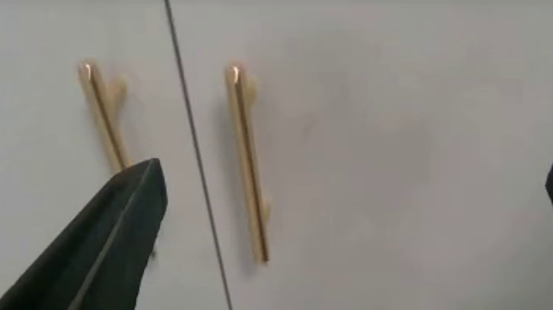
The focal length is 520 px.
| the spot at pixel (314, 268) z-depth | 392mm. |
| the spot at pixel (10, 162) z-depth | 353mm. |
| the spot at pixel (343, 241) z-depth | 370mm. |
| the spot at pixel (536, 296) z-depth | 390mm. |
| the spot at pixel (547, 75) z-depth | 271mm. |
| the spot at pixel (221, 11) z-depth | 271mm. |
